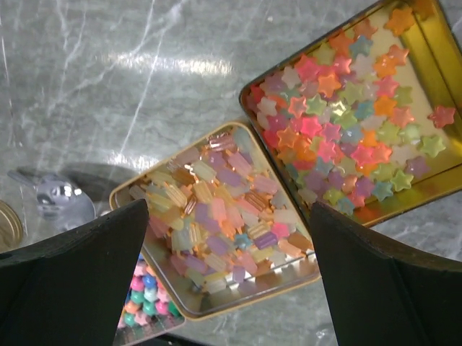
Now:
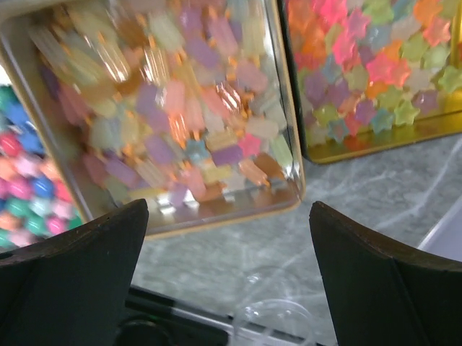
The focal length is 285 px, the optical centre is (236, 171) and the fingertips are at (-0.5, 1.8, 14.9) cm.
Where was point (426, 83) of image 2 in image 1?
[411, 153]
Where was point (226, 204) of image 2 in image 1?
[276, 276]
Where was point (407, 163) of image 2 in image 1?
[425, 216]
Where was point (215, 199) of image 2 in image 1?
[266, 273]
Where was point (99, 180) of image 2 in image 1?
[183, 272]
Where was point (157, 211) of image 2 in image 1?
[227, 288]
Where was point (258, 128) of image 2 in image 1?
[283, 217]
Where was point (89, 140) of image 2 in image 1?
[171, 246]
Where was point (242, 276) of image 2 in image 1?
[309, 334]
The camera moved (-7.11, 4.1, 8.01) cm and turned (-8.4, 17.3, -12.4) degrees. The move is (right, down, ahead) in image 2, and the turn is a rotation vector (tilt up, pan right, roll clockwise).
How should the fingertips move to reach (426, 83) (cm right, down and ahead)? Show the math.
Match in image 1: (411, 153)
Lens distortion: small
With the camera's turn undone = (411, 153) rotated by (8.4, -17.3, 12.4) degrees = (314, 141)
Parallax in x = 314 − 426 = -112 px
Pixels from centre = 314 − 236 = 78 px
Depth = (focal length × move right − pixels from centre × move ahead) / parallax = (285 × (-7.11) − 78 × 8.01) / (-112) = (-2026.35 − 624.78) / (-112) = -2651.13 / (-112) = 23.7 cm
Right of the camera ≈ 16.1 cm
Down from the camera ≈ -7.5 cm
From the fingertips = (right, down, depth) − fingertips = (16.1, -7.5, 23.7) − (-0.5, 1.8, 14.9) = (16.6, -9.3, 8.8) cm
Between the fingers? no
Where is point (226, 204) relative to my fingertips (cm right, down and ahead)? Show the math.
Match in image 1: (276, 276)
Lens distortion: small
With the camera's turn undone = (276, 276) rotated by (8.4, -17.3, 12.4) degrees = (171, 229)
Parallax in x = 171 − 226 = -55 px
Pixels from centre = 171 − 236 = -65 px
Depth = (focal length × move right − pixels from centre × move ahead) / parallax = (285 × (-7.11) − (-65) × 8.01) / (-55) = (-2026.35 − (-520.65)) / (-55) = -1505.7 / (-55) = 27.4 cm
Right of the camera = (x − centre x) × depth / focal length = (226 − 236) × 27.4 / 285 = -1.0 cm
Down from the camera = (y − centre y) × depth / focal length = (204 − 171) × 27.4 / 285 = 3.2 cm
From the fingertips = (right, down, depth) − fingertips = (-1.0, 3.2, 27.4) − (-0.5, 1.8, 14.9) = (-0.5, 1.4, 12.5) cm
Between the fingers? no
